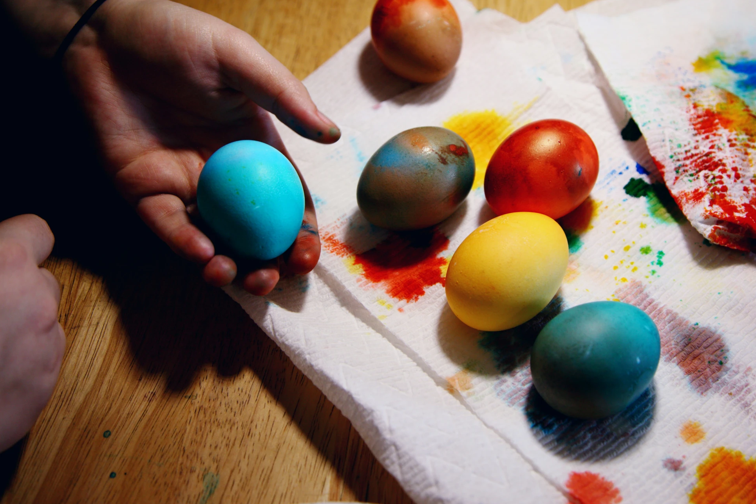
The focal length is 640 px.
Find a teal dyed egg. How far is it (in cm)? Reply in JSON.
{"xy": [595, 358], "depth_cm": 23.4}
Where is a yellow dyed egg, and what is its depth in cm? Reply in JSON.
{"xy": [507, 270], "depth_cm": 25.3}
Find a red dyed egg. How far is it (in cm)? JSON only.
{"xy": [541, 170], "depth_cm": 28.1}
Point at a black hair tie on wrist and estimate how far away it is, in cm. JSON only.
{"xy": [85, 20], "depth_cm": 30.6}
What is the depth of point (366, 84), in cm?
36.5
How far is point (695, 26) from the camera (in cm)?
36.4
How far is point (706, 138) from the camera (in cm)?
31.8
